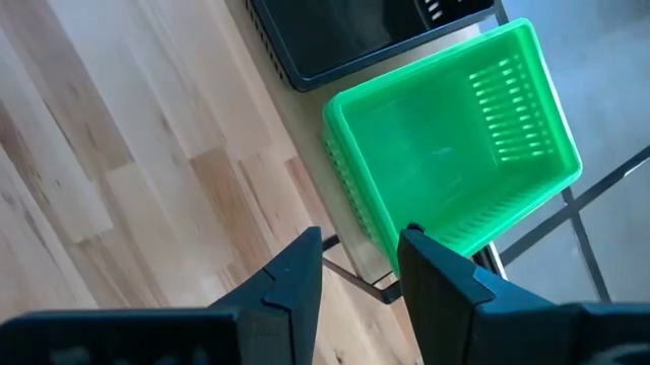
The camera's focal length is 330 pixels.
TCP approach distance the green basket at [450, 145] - 15 cm
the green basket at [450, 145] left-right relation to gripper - right
